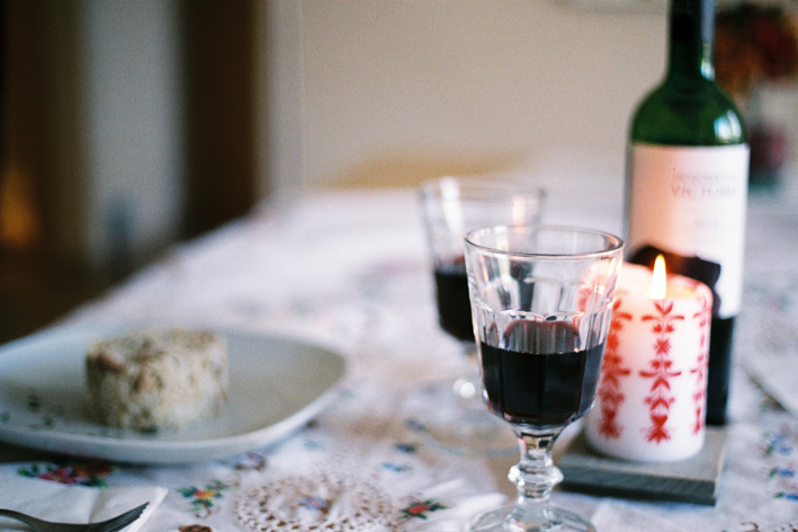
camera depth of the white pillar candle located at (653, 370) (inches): 23
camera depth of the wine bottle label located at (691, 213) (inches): 24
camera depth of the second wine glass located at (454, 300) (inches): 27
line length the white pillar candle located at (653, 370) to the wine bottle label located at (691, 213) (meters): 0.09
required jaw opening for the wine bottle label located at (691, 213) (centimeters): 7
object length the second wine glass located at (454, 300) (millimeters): 177
